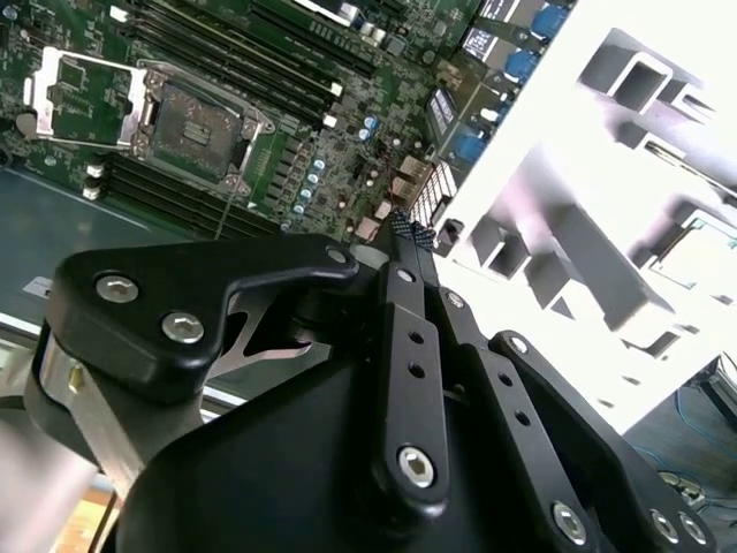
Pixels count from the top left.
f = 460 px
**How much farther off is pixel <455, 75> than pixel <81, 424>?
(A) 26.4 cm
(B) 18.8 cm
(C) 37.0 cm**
B

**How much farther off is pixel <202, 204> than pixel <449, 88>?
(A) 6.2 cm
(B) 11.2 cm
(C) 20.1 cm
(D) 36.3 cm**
B

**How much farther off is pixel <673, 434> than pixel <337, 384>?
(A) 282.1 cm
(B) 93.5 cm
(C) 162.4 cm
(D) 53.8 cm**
C

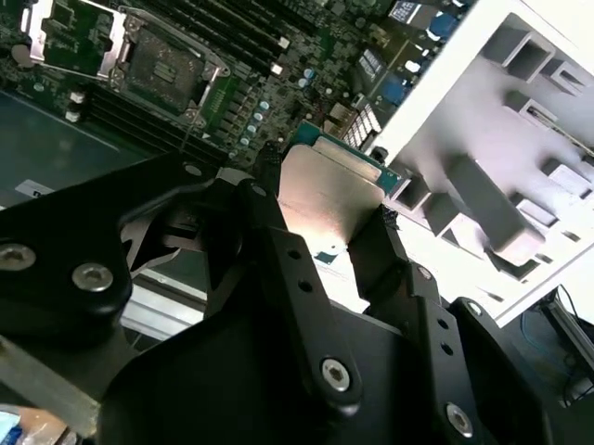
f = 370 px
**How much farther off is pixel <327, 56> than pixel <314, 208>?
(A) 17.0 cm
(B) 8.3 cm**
A

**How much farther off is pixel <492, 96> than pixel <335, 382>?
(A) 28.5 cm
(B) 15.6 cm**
A

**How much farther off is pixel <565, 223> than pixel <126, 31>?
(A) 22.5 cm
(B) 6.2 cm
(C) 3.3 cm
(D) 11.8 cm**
D

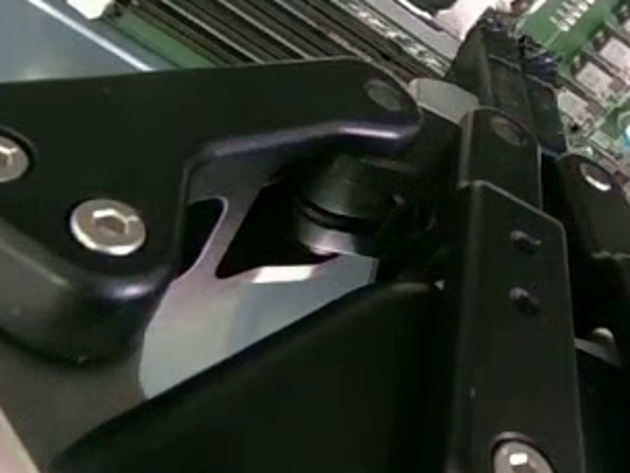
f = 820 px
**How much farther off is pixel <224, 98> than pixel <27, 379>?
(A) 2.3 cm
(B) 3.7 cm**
A

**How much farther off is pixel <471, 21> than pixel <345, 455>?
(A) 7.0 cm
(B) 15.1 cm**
B

